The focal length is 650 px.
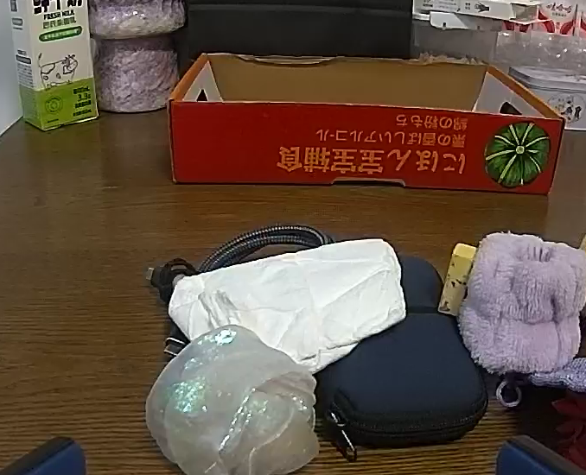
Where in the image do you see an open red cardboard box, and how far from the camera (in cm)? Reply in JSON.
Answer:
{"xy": [365, 145], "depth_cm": 51.7}

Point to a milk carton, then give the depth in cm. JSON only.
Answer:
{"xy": [54, 41], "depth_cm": 65.7}

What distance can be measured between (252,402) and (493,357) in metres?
0.122

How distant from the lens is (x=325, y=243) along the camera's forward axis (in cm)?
36.3

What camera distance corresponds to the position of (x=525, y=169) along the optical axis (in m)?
0.526

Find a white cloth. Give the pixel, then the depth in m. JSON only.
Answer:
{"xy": [296, 296], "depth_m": 0.307}

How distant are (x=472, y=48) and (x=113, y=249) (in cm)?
51.6

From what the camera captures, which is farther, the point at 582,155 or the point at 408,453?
the point at 582,155

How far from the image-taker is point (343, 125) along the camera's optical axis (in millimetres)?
509

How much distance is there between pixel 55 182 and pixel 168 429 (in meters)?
0.378

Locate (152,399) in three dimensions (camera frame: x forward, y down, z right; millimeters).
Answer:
(232, 60, -53)

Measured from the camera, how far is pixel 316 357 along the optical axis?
0.923 feet

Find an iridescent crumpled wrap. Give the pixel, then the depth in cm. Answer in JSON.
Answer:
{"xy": [231, 413], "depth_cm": 21.3}

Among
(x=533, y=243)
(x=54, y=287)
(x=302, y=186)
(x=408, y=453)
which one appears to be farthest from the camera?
(x=302, y=186)

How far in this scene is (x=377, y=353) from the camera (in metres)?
0.283

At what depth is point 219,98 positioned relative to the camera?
2.353 ft

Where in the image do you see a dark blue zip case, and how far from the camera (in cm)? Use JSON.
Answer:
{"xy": [404, 395], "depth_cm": 26.2}

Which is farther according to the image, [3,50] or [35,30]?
[3,50]

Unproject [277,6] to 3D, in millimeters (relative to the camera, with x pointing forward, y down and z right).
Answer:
(702, -263, -18)

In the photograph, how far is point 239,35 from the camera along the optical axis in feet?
2.341

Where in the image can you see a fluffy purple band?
(529,305)

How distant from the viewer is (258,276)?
0.322 m

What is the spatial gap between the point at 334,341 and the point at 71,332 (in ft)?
0.504
